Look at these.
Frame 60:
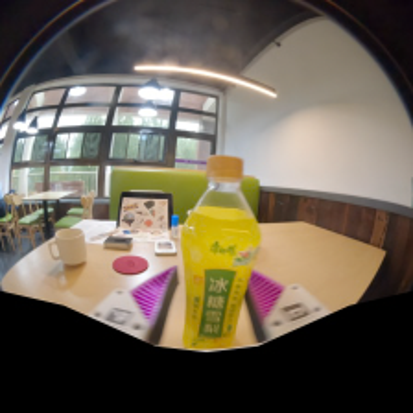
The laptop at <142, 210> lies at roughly 66 centimetres from the camera.
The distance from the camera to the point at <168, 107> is 280 centimetres.
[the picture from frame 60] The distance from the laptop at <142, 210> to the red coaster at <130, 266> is 37 centimetres.
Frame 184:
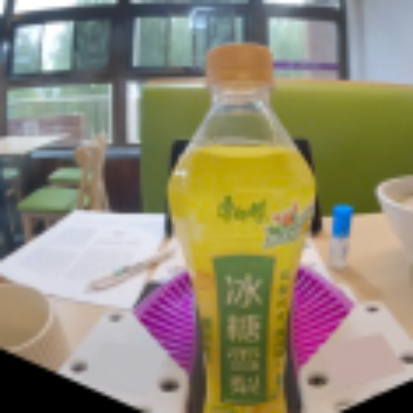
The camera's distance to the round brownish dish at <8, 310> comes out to 18 centimetres.
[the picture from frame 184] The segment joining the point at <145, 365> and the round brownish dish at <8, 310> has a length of 11 centimetres.
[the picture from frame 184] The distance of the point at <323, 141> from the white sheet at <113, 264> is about 86 centimetres.
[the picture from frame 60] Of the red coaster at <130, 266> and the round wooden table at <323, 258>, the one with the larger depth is the round wooden table.
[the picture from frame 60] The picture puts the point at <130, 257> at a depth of 37 centimetres.
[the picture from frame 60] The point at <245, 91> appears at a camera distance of 210 centimetres.
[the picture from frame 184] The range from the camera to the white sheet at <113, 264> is 38 centimetres.
